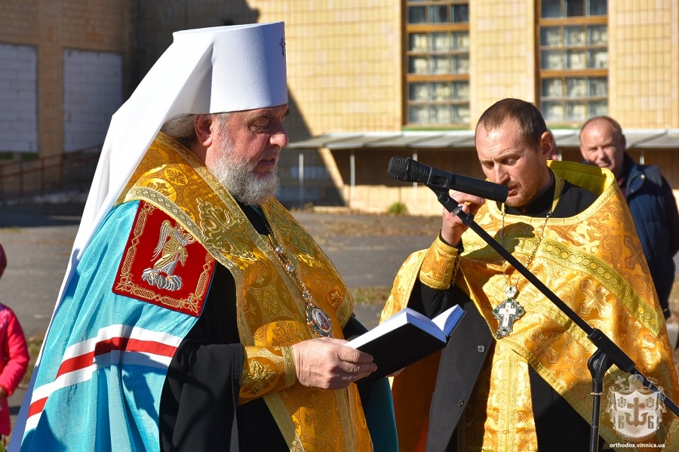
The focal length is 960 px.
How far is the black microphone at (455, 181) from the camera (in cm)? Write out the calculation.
Edges: (388, 165), (508, 191)
Actual span parallel to the image plane ≈ 40.1 cm
Apparent span = √((508 − 388)² + (191 − 165)²) = 123 px
Distance from the camera = focal length × actual span / apparent span = 960 × 40.1 / 123 = 313.0 cm
